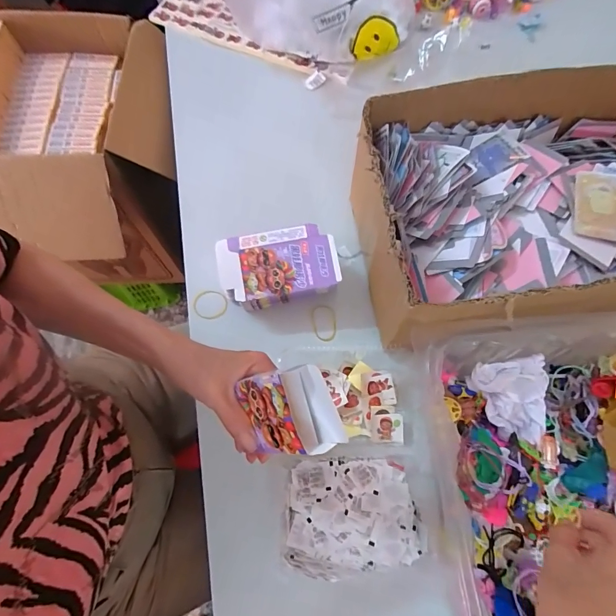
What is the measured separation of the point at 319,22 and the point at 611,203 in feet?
1.747

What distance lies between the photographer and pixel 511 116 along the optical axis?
470 millimetres

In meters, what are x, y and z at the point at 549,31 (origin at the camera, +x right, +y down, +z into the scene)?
(0.474, -0.539, 0.716)

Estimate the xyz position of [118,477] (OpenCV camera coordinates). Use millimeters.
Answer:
(-196, 177, 379)

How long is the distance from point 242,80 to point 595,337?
70.9cm

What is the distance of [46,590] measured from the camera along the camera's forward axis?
23.0 centimetres

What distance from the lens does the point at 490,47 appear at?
27.58 inches

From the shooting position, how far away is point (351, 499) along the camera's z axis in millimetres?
387

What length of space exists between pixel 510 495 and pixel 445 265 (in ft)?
0.844

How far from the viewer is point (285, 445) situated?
28.3 centimetres

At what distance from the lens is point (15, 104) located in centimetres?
76.4

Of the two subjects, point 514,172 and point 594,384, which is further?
point 514,172

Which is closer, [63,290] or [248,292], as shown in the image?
[63,290]

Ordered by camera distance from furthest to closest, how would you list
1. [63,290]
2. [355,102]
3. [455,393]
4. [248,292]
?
[355,102], [248,292], [455,393], [63,290]

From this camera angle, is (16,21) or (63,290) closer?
(63,290)

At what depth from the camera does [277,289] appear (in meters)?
0.451

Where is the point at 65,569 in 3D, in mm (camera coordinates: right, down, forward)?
(-165, 179, 248)

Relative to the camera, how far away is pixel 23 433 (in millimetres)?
279

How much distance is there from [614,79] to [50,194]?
82.6 cm

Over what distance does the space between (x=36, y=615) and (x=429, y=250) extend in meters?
0.457

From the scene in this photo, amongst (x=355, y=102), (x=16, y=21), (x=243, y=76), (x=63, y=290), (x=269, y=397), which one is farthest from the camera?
(x=16, y=21)

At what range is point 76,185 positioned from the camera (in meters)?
0.644

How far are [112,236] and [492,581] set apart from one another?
2.461ft
